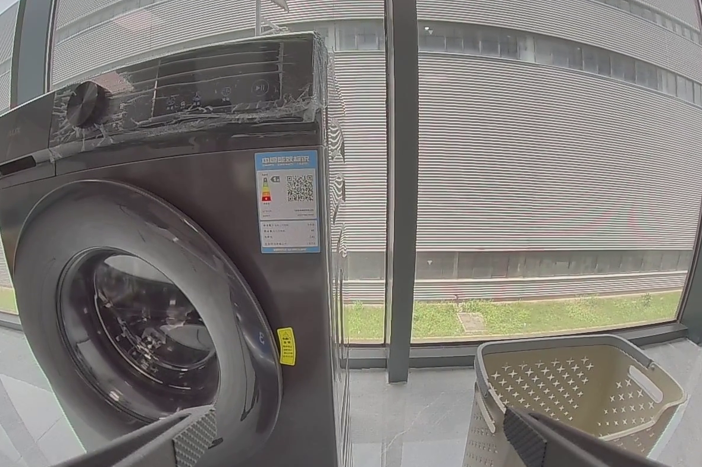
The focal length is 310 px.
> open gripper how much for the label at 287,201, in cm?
About 6.5 cm.
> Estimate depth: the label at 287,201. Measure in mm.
The label at 287,201 sits about 318 mm away.
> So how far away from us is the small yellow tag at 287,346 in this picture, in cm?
About 36.7 cm from the camera.
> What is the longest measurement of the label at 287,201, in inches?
Around 4.3 in long.
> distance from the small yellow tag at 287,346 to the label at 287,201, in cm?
Close to 17.7 cm.
